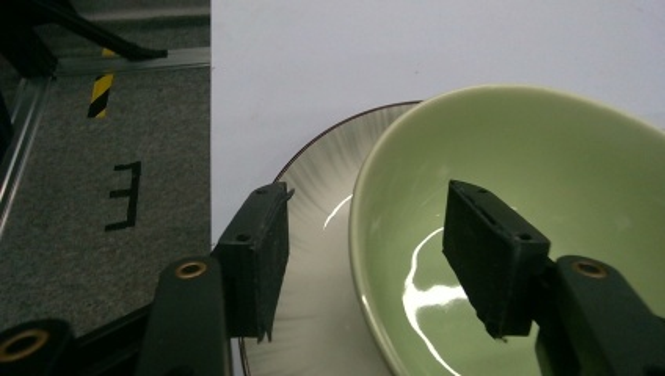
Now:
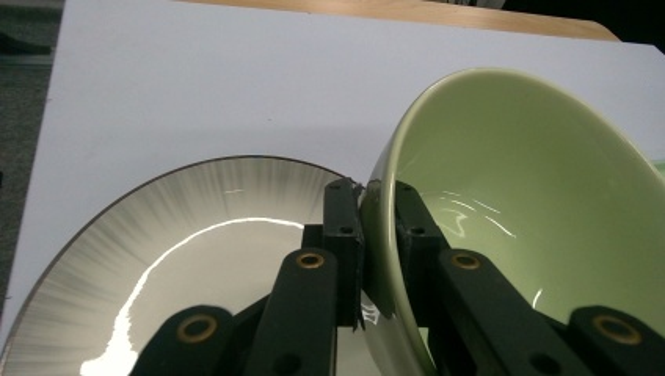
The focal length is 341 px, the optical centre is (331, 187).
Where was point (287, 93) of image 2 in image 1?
[430, 44]
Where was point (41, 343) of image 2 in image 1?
hidden
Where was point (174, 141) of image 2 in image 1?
[328, 99]
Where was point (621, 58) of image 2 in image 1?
out of view
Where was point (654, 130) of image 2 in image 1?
out of view
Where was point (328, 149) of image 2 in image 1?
hidden
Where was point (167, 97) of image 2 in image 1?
[313, 58]
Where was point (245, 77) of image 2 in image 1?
[384, 32]
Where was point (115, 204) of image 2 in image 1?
[302, 152]
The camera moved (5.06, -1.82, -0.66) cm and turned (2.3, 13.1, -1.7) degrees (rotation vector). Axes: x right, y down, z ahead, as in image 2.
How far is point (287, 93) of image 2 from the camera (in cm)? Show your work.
In image 1: (430, 44)
Lens distortion: small
Without the rotation = (430, 44) rotated by (-2.3, -13.1, 1.7) degrees = (352, 67)
Disparity in x = 352 - 287 = 65 px
Pixels from centre = 352 - 331 = 21 px
Depth = (focal length · move right - pixels from centre · move ahead) / disparity = (341 · 5.06 - 21 · (-0.66)) / 65 = (1725.46 - (-13.86)) / 65 = 1739.32 / 65 = 26.8 cm
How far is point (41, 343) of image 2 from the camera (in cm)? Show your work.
In image 1: hidden, so can't triangulate
Depth ≈ 12.4 cm
